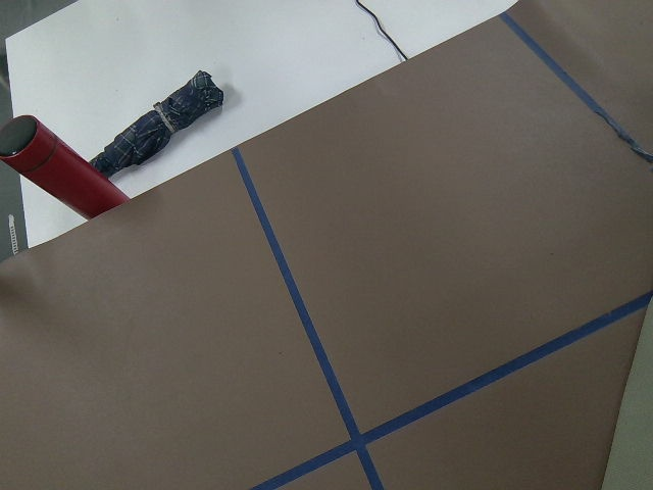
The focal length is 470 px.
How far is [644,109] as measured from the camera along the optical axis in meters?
0.528

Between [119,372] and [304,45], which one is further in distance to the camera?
[304,45]

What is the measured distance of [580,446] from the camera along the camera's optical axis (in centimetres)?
40.9

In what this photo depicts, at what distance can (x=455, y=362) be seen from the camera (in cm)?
46.0

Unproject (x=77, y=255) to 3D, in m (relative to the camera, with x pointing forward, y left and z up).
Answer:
(0.615, 0.324, -0.010)

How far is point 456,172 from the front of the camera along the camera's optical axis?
1.792ft

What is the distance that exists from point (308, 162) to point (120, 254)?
26.4 cm

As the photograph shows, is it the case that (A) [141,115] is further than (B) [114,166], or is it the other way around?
(A) [141,115]

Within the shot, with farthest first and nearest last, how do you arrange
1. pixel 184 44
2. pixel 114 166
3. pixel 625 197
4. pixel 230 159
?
pixel 184 44 > pixel 114 166 > pixel 230 159 > pixel 625 197

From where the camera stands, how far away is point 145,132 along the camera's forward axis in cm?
76.6

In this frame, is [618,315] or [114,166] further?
[114,166]

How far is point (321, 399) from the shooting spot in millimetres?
473

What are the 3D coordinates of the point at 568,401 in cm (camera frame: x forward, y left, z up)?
(42.5, -21.7, -13.8)

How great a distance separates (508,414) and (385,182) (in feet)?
0.921

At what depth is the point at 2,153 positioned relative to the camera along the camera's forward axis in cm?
55.5

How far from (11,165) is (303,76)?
1.487 ft

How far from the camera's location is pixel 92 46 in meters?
0.960

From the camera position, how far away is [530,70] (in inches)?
22.93

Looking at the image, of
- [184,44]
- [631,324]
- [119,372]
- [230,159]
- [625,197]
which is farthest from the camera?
[184,44]

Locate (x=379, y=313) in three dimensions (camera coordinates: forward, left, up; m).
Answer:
(0.497, -0.054, -0.069)

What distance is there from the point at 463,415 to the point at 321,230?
248mm

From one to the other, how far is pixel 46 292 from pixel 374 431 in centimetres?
44.4

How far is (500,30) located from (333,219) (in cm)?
34.0
